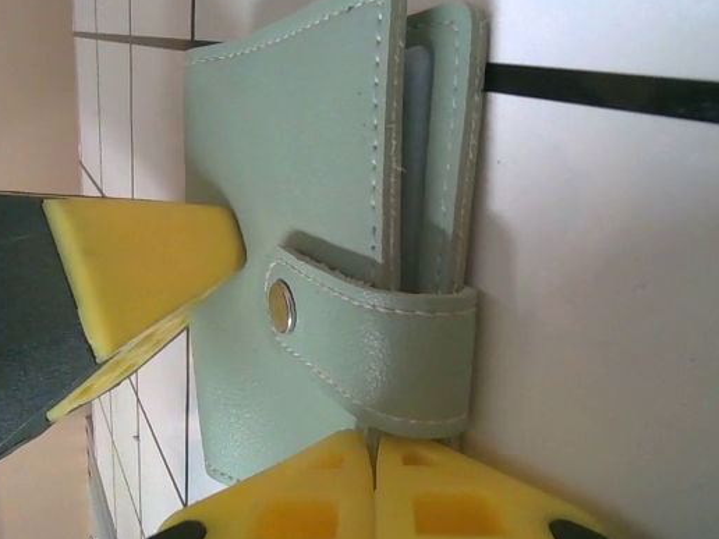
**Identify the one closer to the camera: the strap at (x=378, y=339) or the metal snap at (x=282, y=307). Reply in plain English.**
The strap is nearer the lens.

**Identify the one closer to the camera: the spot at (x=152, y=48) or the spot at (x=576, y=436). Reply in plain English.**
The spot at (x=576, y=436) is nearer the lens.

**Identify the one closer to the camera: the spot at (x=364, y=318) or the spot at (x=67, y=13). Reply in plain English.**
The spot at (x=364, y=318) is nearer the lens.

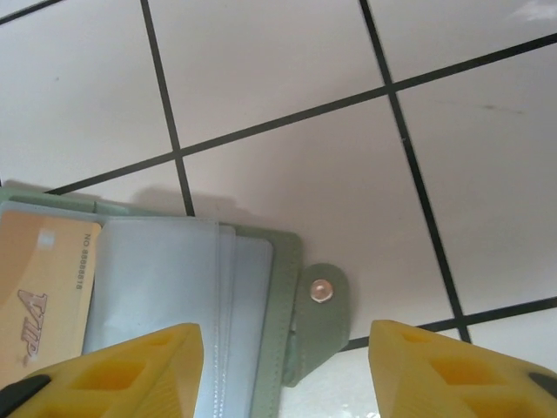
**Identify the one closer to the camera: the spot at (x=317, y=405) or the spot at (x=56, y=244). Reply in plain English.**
The spot at (x=317, y=405) is nearer the lens.

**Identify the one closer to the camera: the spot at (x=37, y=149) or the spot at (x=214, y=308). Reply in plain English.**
The spot at (x=214, y=308) is nearer the lens.

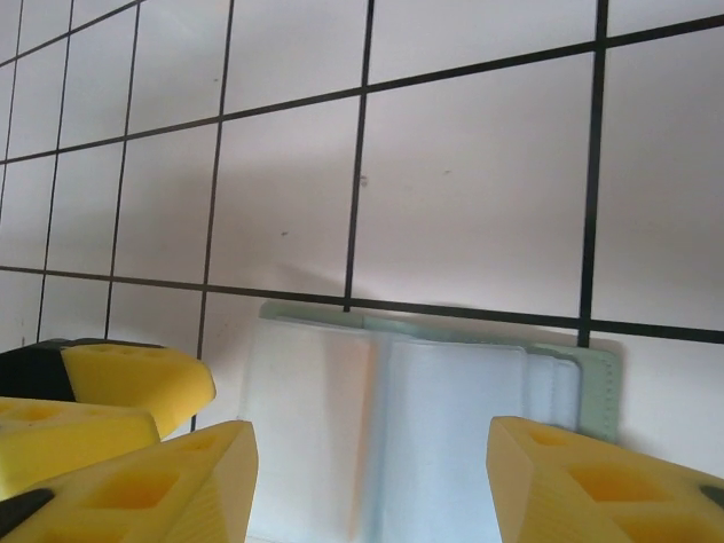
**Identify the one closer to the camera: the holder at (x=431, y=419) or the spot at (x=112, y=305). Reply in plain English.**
The holder at (x=431, y=419) is nearer the lens.

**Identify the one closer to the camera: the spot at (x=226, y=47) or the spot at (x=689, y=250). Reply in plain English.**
The spot at (x=689, y=250) is nearer the lens.

